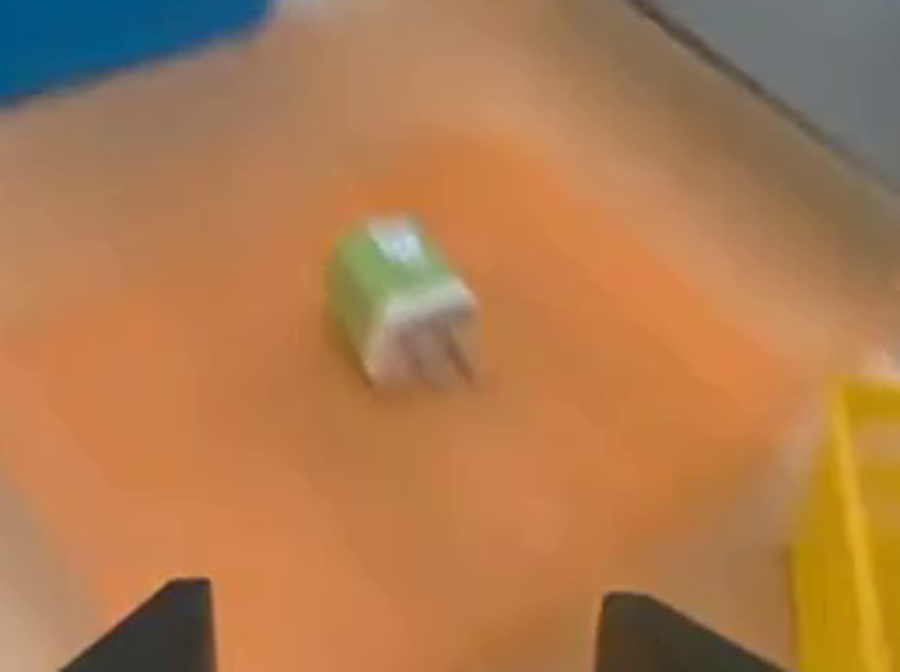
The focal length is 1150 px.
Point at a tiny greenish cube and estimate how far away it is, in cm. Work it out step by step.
Position in the image: (397, 299)
Opposite edges: (402, 218), (402, 386)
Span in pixels = 386 − 218 = 168 px
Real span ≈ 5.1 cm
Depth = focal length × real span / span in pixels = 1150 × 5.1 / 168 = 34.9 cm
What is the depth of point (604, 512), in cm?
33.6
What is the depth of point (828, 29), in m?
2.189
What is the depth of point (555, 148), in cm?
42.2
